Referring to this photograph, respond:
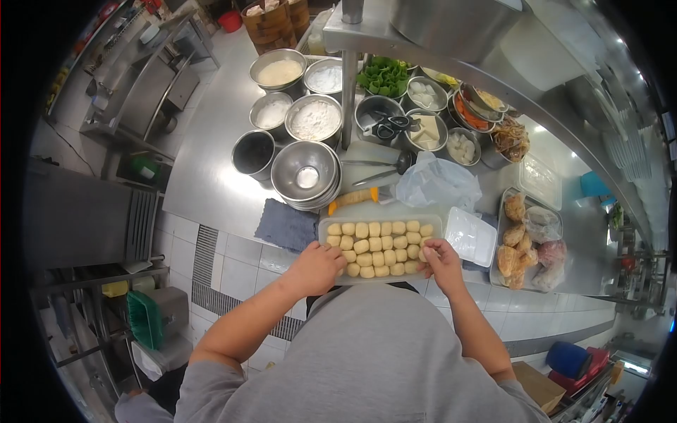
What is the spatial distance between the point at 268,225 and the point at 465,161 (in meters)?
0.588

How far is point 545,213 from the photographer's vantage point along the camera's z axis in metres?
0.500

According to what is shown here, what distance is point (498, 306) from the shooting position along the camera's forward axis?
122.5 centimetres

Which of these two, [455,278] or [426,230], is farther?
[426,230]

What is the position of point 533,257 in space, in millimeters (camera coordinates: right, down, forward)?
(573, 108, 514)

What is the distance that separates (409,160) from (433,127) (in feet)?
0.403

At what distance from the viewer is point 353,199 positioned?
543mm

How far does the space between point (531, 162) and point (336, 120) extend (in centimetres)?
65.9

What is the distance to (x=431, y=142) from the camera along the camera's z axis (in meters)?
0.521

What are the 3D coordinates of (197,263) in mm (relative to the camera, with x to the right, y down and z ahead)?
(-1123, 280, 1227)

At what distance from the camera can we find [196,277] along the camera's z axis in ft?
4.003

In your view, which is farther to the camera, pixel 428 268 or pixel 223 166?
pixel 223 166

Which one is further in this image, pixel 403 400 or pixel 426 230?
pixel 426 230

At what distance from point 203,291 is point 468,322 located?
5.261 ft

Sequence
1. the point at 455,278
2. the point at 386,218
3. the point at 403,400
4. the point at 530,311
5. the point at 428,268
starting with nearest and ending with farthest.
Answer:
the point at 403,400
the point at 455,278
the point at 428,268
the point at 386,218
the point at 530,311

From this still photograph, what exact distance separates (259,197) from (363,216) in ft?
0.978

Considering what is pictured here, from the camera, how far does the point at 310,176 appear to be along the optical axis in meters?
0.524

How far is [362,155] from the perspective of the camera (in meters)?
0.576

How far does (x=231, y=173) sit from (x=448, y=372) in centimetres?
71.7

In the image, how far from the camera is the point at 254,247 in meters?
1.267

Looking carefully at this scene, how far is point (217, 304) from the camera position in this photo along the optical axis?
1.223 metres

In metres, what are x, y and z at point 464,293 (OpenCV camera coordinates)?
(0.242, 0.154, 0.418)

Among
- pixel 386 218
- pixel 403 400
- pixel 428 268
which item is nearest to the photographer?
pixel 403 400
